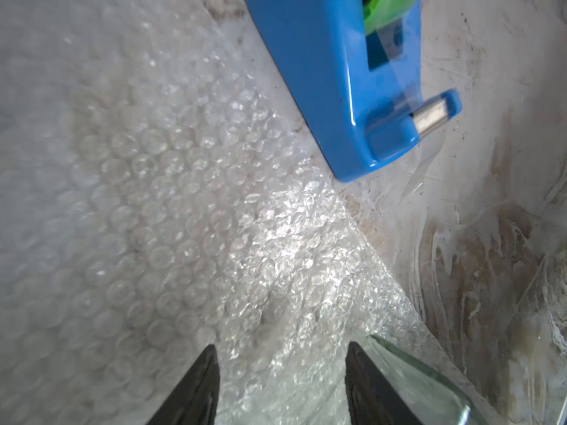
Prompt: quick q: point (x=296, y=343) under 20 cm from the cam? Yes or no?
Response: yes

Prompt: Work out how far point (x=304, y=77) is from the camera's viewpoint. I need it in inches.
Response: about 4.5 in

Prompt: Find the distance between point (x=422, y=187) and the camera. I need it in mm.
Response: about 160 mm

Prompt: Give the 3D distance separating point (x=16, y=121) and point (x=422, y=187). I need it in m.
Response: about 0.204 m

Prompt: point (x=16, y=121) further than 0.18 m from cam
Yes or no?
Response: no

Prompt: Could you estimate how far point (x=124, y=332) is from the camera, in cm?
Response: about 9.6 cm

